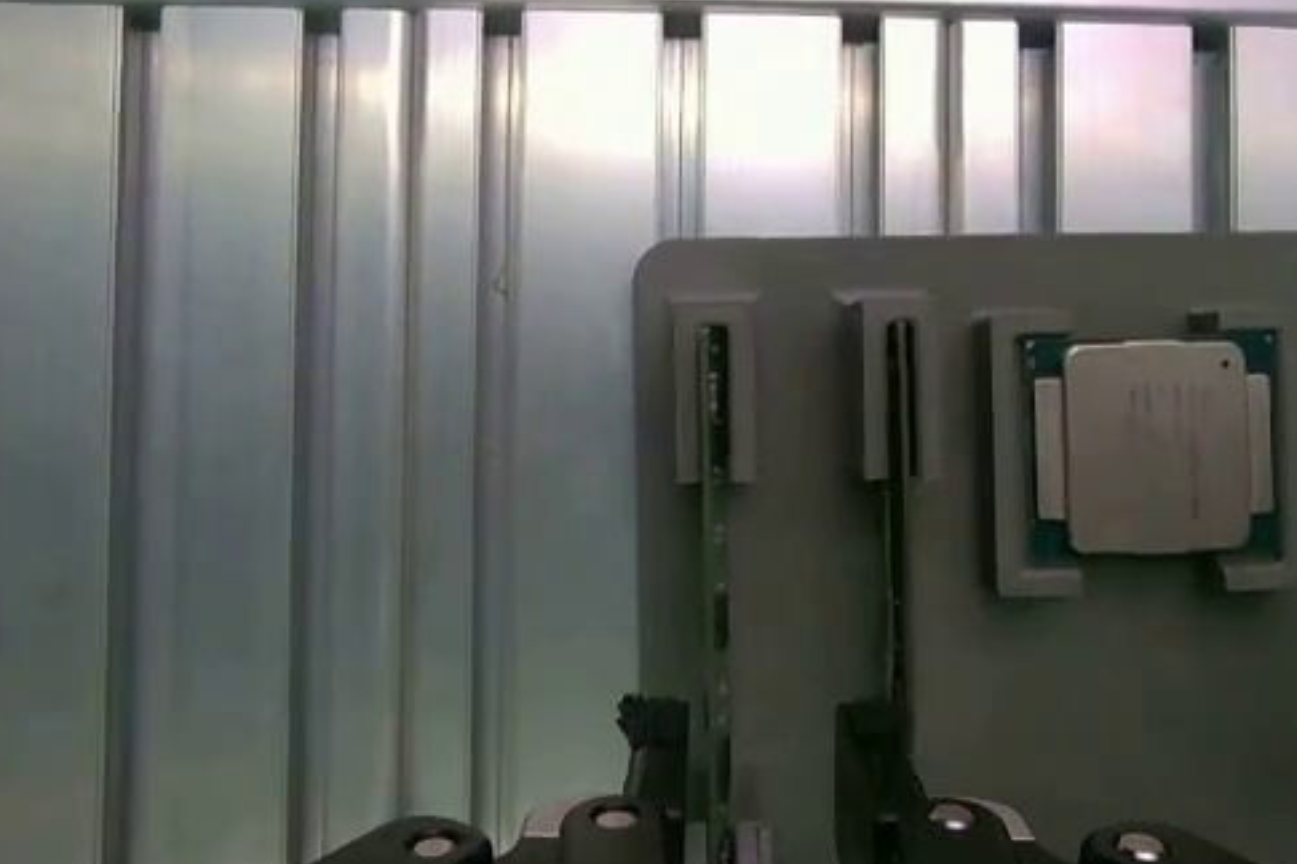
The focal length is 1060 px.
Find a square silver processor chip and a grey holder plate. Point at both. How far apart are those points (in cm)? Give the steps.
Square silver processor chip: pixel (1156, 407), depth ≈ 21.2 cm
Grey holder plate: pixel (1191, 699), depth ≈ 22.4 cm
Difference in the image plane ≈ 6.5 cm
Depth difference = 22.4 - 21.2 = 1.2 cm
Distance = sqrt(difference in the image plane^2 + depth difference^2) = sqrt(6.5^2 + 1.2^2) = 6.6 cm
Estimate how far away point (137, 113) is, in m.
0.232
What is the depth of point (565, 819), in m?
0.100
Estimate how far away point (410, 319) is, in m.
0.232
